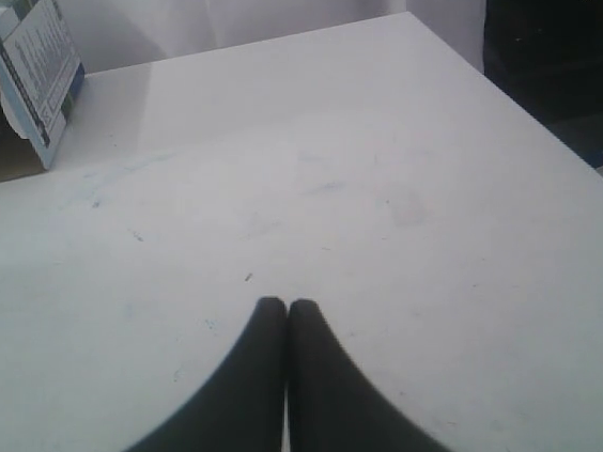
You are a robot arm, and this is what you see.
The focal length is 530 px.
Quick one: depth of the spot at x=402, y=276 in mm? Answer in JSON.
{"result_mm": 333}
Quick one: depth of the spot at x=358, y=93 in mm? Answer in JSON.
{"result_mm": 535}
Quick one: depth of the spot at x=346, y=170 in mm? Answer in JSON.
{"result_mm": 432}
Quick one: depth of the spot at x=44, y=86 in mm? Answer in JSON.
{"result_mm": 530}
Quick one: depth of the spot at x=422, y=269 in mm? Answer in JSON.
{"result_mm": 335}
